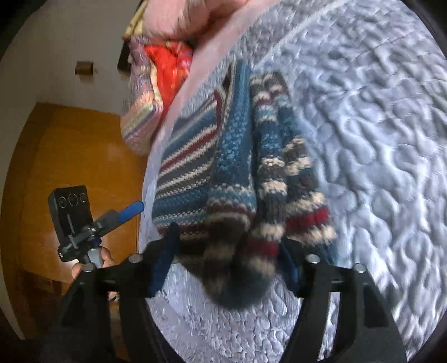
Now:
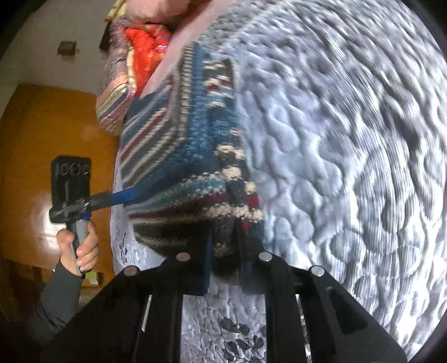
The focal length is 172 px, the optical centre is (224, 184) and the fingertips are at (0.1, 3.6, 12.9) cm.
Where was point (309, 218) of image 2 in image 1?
[387, 225]
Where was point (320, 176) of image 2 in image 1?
[397, 184]
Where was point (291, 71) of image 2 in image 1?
[350, 83]
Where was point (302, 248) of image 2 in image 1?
[382, 255]
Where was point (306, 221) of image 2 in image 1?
[383, 229]
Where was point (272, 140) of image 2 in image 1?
[348, 152]
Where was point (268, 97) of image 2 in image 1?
[335, 109]
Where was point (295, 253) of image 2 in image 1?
[376, 261]
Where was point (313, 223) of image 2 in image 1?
[390, 229]
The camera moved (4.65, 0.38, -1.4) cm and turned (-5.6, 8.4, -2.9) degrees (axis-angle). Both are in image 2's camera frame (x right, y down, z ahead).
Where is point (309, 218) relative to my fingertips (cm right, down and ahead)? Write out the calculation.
Match in image 1: (387, 225)
Lens distortion: too large to triangulate
Depth by eye ≈ 11.9 cm
Right of the camera ≈ 6.6 cm
Down from the camera ≈ 2.7 cm
Offset = (right, down, depth) - fingertips = (6.6, 2.7, 11.9) - (0.1, 3.6, 12.9) = (6.5, -0.9, -1.0) cm
Is that point where the fingertips would close? no
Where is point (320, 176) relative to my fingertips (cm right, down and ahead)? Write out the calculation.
Match in image 1: (397, 184)
Lens distortion: too large to triangulate
Depth by eye ≈ 11.2 cm
Right of the camera ≈ 7.0 cm
Down from the camera ≈ -0.6 cm
Offset = (right, down, depth) - fingertips = (7.0, -0.6, 11.2) - (0.1, 3.6, 12.9) = (6.9, -4.2, -1.7) cm
Is that point where the fingertips would close? no
